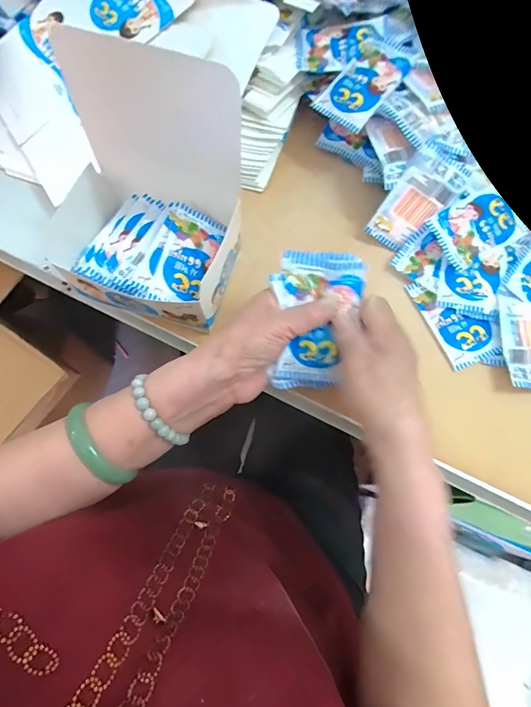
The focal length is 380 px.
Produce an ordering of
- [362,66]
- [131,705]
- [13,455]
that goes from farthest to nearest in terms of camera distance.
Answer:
[362,66], [13,455], [131,705]

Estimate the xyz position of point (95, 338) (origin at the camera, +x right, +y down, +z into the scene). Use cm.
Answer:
(-52.5, -4.6, 118.0)

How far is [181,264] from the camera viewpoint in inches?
14.15

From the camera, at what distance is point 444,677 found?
0.243 metres

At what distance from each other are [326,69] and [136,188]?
25.5cm

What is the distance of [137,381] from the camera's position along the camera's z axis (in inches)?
11.67

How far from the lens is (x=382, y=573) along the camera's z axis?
0.272 m

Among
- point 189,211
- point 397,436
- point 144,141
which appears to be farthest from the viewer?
point 189,211

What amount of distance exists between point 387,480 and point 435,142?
340 mm

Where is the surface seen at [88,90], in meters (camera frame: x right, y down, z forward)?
(-0.136, -0.202, 0.292)

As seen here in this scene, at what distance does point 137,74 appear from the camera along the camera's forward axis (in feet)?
0.890

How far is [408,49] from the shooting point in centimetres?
41.4

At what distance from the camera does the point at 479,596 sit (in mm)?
648

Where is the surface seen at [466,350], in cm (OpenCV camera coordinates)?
(20.4, -0.3, 38.7)

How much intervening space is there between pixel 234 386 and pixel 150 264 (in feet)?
0.485

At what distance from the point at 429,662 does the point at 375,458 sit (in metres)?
0.134

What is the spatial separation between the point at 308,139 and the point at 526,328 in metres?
0.336

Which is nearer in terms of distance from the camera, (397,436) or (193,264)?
(397,436)

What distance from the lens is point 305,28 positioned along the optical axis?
1.493ft

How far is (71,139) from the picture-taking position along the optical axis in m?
0.471

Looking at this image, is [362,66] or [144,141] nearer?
[144,141]

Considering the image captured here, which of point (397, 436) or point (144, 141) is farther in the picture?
point (144, 141)

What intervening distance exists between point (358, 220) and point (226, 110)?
208 millimetres
